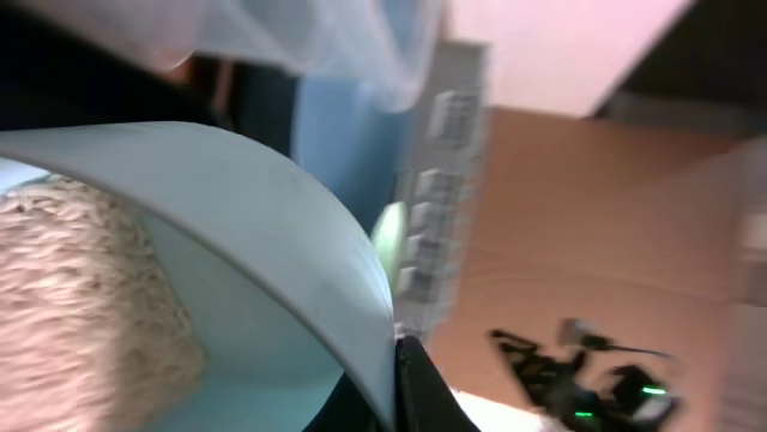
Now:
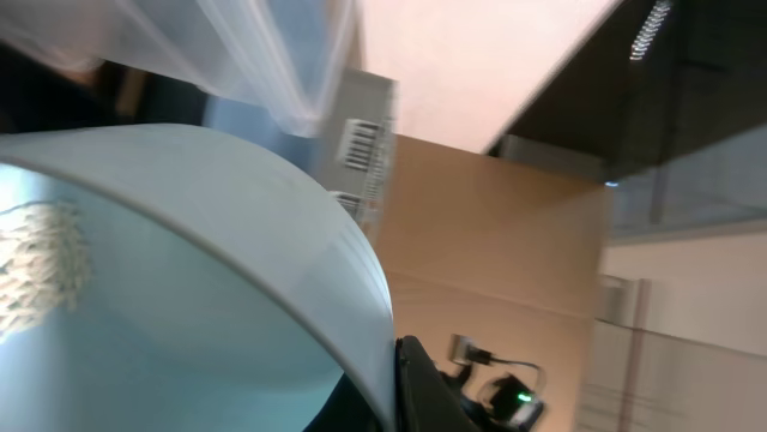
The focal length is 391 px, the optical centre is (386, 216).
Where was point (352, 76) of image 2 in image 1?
[444, 46]
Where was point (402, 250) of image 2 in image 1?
[499, 227]
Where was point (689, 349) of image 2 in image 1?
out of view
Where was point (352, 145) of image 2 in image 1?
[445, 119]
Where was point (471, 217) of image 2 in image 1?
[577, 189]
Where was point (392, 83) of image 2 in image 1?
[484, 49]
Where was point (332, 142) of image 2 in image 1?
[424, 118]
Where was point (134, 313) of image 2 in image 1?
[238, 308]
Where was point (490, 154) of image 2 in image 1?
[599, 115]
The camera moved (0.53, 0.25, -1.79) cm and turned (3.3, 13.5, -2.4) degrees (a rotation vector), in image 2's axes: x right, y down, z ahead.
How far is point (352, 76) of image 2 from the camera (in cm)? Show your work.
Same point in image 1: (444, 46)
Lens distortion: small
Without the rotation = (444, 46) rotated by (-3.3, -13.5, 2.4) degrees = (357, 74)
Disparity in x = 357 - 352 = 5 px, too small to triangulate
Depth ~ 49.9 cm
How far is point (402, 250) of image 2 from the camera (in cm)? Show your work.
Same point in image 1: (499, 227)
Lens distortion: small
Without the rotation = (499, 227) rotated by (-3.3, -13.5, 2.4) degrees = (403, 252)
Disparity in y = 252 - 250 = 2 px, too small to triangulate
Depth ~ 114.6 cm
